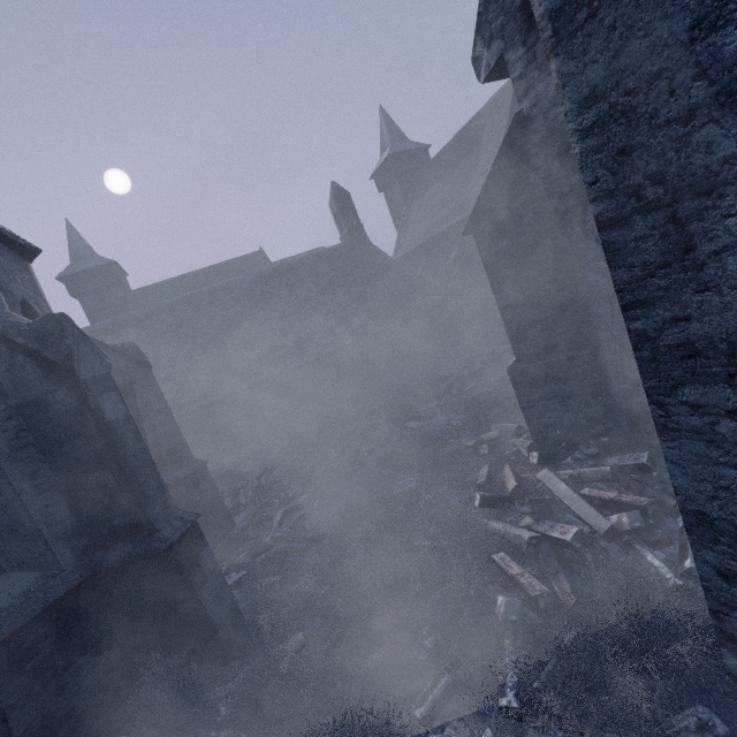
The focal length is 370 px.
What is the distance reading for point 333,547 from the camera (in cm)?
721

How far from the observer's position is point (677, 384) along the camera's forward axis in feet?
8.52

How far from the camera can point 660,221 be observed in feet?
7.53

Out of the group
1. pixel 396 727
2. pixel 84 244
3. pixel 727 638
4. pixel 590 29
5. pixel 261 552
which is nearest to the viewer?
pixel 590 29

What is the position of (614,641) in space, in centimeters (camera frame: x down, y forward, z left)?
(273, 367, -245)

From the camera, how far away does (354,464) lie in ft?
34.1

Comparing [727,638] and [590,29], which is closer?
[590,29]

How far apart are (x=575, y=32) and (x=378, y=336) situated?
18.0 m

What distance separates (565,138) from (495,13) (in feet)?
6.77

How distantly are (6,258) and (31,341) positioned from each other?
2.68 meters

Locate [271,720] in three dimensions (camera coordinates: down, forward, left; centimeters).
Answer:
(399, 418, 110)

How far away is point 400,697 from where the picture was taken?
4.14 meters

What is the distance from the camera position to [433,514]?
6875 millimetres

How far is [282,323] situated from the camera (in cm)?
2062

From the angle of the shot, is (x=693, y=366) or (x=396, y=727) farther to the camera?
(x=396, y=727)

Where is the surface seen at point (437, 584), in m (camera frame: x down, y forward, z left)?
(3.09, 5.28, -0.98)

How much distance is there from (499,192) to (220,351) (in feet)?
54.8

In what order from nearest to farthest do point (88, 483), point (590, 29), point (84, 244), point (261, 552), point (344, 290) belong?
1. point (590, 29)
2. point (88, 483)
3. point (261, 552)
4. point (344, 290)
5. point (84, 244)

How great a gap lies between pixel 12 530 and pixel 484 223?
790 centimetres

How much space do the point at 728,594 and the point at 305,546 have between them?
6496 mm

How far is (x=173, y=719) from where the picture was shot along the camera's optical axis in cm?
447

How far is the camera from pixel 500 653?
13.2 ft

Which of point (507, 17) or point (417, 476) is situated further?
point (417, 476)
